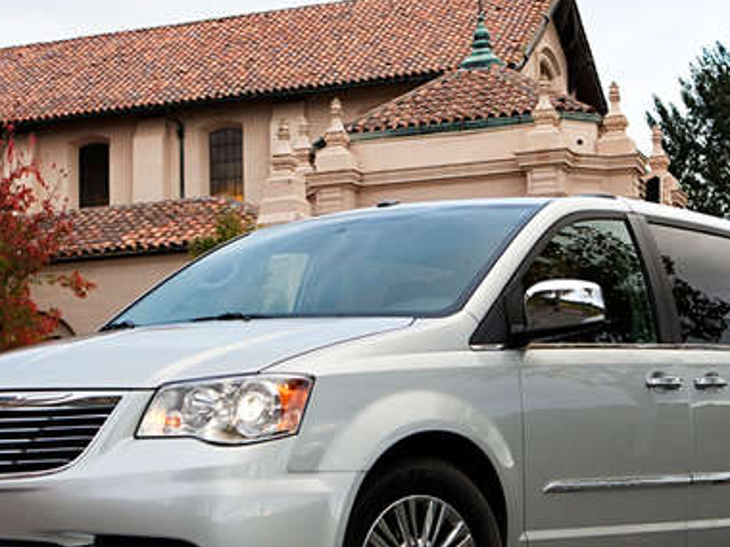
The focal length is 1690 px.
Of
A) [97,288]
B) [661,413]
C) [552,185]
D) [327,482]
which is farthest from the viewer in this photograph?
[97,288]

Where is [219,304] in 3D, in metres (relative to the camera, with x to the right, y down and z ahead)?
(-0.61, 0.13, 7.15)

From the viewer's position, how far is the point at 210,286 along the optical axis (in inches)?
291

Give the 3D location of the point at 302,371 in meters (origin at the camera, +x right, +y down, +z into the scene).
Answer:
(-0.21, 0.33, 5.78)

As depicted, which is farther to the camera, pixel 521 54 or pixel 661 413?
pixel 521 54

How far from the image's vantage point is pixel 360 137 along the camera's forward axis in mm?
31974

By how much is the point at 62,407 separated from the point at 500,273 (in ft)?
6.18

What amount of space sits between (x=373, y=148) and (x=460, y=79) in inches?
107

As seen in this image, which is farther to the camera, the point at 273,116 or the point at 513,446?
the point at 273,116

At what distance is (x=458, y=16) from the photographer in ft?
144

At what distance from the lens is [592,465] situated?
6866mm

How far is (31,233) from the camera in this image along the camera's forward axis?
32404 mm

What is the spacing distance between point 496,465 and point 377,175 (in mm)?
25113

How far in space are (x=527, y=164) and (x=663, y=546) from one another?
77.0 feet

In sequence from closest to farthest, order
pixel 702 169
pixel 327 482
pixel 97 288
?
1. pixel 327 482
2. pixel 97 288
3. pixel 702 169

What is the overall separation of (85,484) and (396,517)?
43.8 inches

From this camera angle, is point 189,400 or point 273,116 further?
point 273,116

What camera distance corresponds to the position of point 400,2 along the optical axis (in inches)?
1830

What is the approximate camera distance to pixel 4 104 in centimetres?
4615

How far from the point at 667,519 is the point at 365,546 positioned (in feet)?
6.28

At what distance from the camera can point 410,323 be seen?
250 inches

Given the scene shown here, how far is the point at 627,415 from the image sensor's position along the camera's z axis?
7084mm

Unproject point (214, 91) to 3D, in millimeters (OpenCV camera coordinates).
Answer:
(-3923, -4748, 43732)
